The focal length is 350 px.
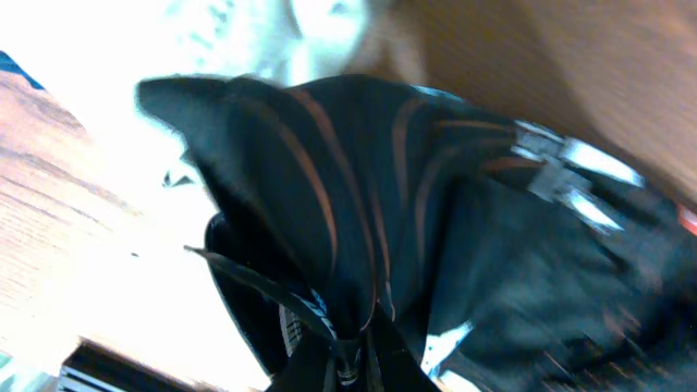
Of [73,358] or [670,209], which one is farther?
[73,358]

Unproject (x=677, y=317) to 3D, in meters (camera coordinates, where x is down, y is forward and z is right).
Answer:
(0.071, 0.208, 0.193)

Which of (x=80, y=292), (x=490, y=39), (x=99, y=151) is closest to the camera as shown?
(x=490, y=39)

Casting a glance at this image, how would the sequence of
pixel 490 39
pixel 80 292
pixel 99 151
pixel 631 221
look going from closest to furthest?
pixel 490 39 → pixel 631 221 → pixel 99 151 → pixel 80 292

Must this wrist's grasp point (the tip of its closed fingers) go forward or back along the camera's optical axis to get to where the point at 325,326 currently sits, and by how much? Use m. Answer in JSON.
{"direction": "back", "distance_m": 0.018}

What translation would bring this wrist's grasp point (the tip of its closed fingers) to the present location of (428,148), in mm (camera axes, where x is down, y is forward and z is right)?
(-58, 84, 40)

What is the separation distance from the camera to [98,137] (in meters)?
0.210

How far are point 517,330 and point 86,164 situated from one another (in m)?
0.291

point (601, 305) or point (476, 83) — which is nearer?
point (476, 83)

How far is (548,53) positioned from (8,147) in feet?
1.036

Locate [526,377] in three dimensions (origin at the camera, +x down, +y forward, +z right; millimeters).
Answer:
(121, 235, 118)

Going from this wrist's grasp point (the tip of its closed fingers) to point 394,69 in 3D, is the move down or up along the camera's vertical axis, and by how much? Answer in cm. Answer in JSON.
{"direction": "up", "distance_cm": 9.9}

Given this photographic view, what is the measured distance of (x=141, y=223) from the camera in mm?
235

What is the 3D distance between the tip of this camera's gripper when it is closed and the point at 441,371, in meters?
0.185

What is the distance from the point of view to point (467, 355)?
23.6 centimetres

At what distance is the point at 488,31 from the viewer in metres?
0.168

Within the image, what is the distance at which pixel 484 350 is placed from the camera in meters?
0.232

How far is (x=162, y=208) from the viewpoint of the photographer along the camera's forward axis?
22.9 centimetres

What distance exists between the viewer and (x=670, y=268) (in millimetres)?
197

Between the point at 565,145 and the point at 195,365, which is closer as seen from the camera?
the point at 565,145

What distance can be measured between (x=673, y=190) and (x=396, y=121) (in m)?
0.158

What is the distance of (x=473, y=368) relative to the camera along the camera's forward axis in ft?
0.786

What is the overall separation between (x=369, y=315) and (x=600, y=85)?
0.170m

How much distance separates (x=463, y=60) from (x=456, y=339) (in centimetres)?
17.1

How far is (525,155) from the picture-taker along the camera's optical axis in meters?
0.181

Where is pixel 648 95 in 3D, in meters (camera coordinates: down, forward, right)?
(-0.050, 0.172, 0.146)

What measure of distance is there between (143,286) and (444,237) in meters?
0.219
